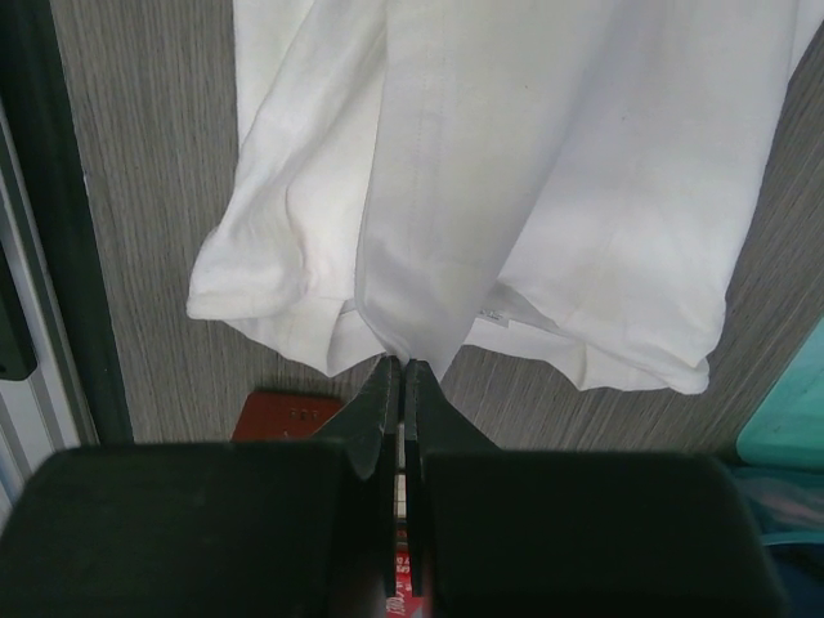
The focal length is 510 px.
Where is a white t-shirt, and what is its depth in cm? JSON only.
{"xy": [519, 106], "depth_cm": 18.2}
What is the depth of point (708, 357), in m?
0.295
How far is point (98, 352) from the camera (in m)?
0.325
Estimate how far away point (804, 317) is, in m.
0.279
